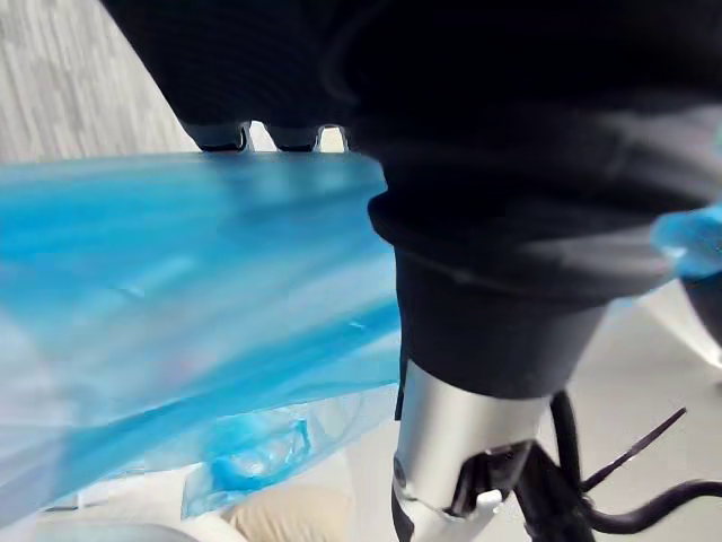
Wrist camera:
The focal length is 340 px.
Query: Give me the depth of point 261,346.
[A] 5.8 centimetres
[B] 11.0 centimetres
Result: B
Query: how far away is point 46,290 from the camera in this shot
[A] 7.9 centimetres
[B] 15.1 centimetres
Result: A
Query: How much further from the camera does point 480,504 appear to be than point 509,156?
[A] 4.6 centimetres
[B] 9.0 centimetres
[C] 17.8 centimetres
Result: A
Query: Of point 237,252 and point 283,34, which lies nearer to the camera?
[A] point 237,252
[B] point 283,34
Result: B
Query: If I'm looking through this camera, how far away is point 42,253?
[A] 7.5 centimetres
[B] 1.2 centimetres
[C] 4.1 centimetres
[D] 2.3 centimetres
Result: A
